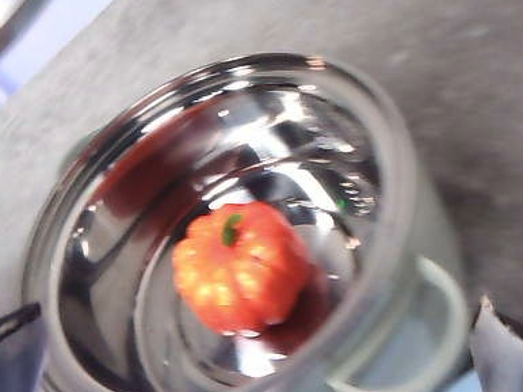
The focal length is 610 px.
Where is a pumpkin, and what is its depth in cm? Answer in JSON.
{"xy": [241, 269], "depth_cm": 34.5}
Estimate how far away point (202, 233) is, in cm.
36.6
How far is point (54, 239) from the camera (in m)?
0.381
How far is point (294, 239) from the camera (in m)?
0.367
